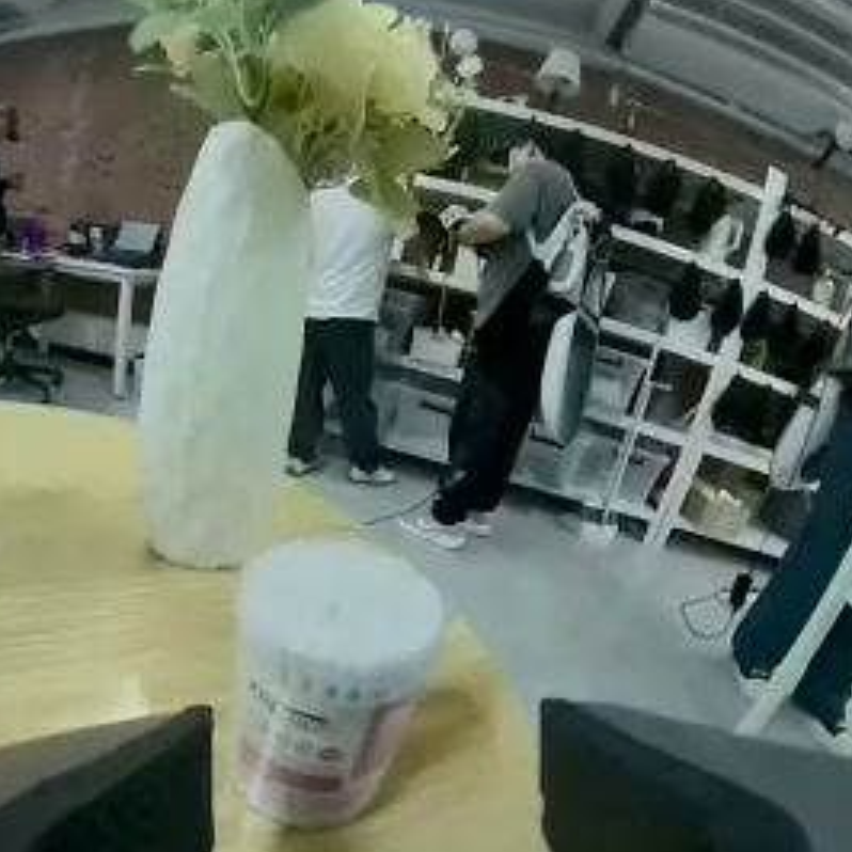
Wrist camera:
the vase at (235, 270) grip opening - 6.6 cm
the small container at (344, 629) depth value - 10.8 cm
